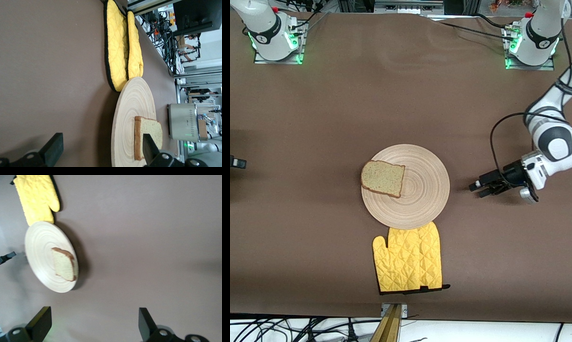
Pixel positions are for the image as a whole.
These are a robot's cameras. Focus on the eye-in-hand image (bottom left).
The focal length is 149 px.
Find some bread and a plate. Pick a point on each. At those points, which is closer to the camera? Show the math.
Bread: at (63, 264), depth ≈ 54.3 cm
Plate: at (39, 248), depth ≈ 65.1 cm
Depths: 54.3 < 65.1
Closer to the camera: bread
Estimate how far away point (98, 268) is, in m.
0.523
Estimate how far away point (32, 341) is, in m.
0.091
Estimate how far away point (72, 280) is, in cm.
53.3
